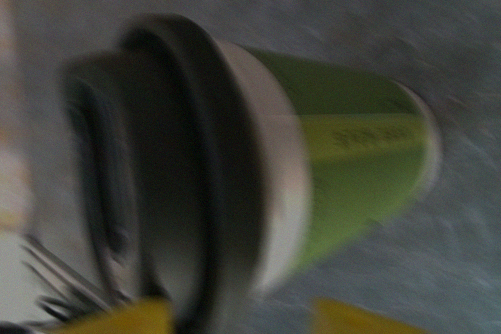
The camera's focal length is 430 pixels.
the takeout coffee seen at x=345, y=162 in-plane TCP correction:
28 millimeters right, 22 millimeters up
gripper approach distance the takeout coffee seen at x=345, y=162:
33 millimeters
